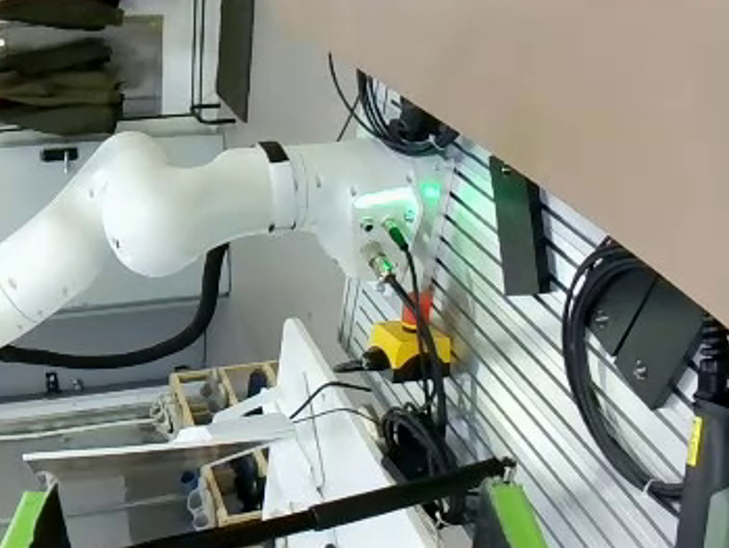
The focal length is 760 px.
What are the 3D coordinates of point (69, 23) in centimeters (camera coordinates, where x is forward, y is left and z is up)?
(376.9, 158.2, 139.0)

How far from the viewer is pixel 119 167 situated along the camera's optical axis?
824mm

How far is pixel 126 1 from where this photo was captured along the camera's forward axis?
396.9 cm

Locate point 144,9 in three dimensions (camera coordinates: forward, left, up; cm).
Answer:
(402.6, 122.6, 153.1)

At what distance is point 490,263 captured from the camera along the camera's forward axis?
2.773 ft

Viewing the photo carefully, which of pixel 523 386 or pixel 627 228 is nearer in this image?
pixel 627 228

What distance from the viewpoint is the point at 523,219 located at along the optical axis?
760 mm

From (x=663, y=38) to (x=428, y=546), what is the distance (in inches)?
28.07

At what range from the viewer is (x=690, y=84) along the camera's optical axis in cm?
38.6

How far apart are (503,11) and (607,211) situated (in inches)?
6.98

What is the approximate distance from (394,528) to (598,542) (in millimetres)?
363

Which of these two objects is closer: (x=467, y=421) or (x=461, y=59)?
(x=461, y=59)

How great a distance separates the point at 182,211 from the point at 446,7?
0.387 meters

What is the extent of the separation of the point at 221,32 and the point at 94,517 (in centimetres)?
286.4

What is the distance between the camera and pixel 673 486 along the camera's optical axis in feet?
1.970

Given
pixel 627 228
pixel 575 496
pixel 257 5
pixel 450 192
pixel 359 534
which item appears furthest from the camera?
pixel 257 5

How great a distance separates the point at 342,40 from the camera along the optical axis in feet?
2.638

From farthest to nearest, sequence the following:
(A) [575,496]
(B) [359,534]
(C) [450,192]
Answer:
(B) [359,534] → (C) [450,192] → (A) [575,496]

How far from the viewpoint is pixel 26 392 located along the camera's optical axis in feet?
15.843

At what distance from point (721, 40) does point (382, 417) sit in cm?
71.1

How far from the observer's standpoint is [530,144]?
0.529 metres

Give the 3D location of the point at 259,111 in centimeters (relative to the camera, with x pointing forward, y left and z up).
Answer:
(401.0, 55.8, 88.4)
